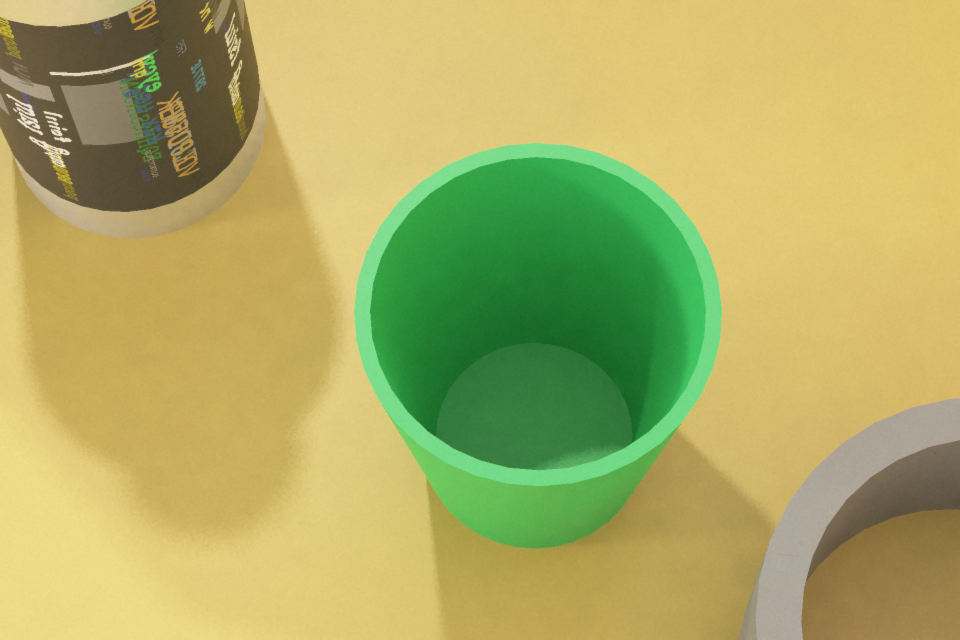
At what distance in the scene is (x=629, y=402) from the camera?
21.01 inches

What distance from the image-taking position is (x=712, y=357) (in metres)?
0.462

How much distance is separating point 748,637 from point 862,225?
4.38 inches

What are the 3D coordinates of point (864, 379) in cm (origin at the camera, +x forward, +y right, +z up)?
(54.2, 8.3, -1.3)

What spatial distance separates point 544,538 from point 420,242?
0.238 feet

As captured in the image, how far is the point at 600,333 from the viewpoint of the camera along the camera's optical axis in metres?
0.528

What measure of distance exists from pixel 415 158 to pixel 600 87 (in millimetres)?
45

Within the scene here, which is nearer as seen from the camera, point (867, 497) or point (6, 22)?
point (6, 22)

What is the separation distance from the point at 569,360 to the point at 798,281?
5.5cm

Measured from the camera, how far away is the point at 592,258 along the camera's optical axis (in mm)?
505

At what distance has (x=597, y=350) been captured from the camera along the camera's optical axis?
0.535 metres

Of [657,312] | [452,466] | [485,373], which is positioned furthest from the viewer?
[485,373]

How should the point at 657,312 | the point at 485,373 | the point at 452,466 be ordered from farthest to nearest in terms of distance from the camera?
the point at 485,373
the point at 657,312
the point at 452,466

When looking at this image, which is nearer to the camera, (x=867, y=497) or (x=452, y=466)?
(x=452, y=466)

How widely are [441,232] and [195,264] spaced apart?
0.086 m

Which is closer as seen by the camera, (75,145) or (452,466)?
(452,466)

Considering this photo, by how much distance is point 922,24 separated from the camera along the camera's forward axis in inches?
22.56

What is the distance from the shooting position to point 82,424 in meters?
0.540

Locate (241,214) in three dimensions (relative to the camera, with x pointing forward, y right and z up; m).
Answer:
(0.558, -0.053, 0.024)

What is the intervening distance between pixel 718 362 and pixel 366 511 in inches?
3.28

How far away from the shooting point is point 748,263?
1.812 ft

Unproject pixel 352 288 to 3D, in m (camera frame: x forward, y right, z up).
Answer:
(0.551, -0.028, 0.007)

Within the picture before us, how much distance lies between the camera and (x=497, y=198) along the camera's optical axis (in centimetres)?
48.8
